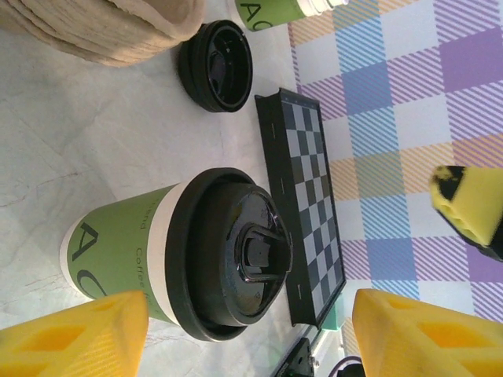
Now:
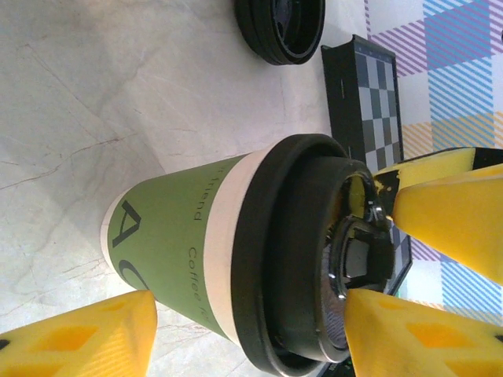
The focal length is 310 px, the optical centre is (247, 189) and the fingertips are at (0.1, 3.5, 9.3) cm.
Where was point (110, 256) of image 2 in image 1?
[69, 269]
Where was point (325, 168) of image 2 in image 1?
[231, 190]
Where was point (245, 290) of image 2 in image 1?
[174, 274]
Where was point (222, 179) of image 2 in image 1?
[161, 199]
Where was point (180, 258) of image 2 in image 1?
[129, 259]
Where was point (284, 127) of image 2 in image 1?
[222, 163]
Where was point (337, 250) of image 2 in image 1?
[239, 245]
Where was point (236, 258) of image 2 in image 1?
[168, 252]
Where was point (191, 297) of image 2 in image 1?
[138, 286]
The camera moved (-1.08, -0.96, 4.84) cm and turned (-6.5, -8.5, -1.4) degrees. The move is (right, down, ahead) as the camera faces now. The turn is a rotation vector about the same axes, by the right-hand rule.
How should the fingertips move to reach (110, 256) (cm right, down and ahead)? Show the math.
Match in image 1: (69, 269)
Lens distortion: small
Corrected for the turn = (69, 269) rotated by (6.5, 8.5, 1.4) degrees = (127, 225)
Disparity in y = 225 - 256 = -31 px
Pixels from centre = 225 - 189 = 36 px
Depth = (focal length * move down - pixels from centre * move ahead) / disparity = (310 * (-0.96) - 36 * 4.84) / (-31) = (-297.6 - 174.24) / (-31) = -471.84 / (-31) = 15.2 cm
Right of the camera = (x - centre x) * depth / focal length = (110 - 247) * 15.2 / 310 = -6.7 cm
Down from the camera = (y - centre y) * depth / focal length = (256 - 189) * 15.2 / 310 = 3.3 cm
Offset = (right, down, depth) - fingertips = (-6.7, 3.3, 15.2) - (0.1, 3.5, 9.3) = (-6.8, -0.2, 5.9) cm
Between the fingers? no
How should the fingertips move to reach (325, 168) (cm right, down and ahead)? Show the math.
Match in image 1: (231, 190)
Lens distortion: small
Corrected for the turn = (231, 190) rotated by (6.5, 8.5, 1.4) degrees = (278, 155)
Disparity in x = 278 - 325 = -47 px
Pixels from centre = 278 - 247 = 31 px
Depth = (focal length * move right - pixels from centre * move ahead) / disparity = (310 * (-1.08) - 31 * 4.84) / (-47) = (-334.8 - 150.04) / (-47) = -484.84 / (-47) = 10.3 cm
Right of the camera = (x - centre x) * depth / focal length = (325 - 247) * 10.3 / 310 = 2.6 cm
Down from the camera = (y - centre y) * depth / focal length = (168 - 189) * 10.3 / 310 = -0.7 cm
Offset = (right, down, depth) - fingertips = (2.6, -0.7, 10.3) - (0.1, 3.5, 9.3) = (2.5, -4.2, 1.0) cm
Between the fingers? no
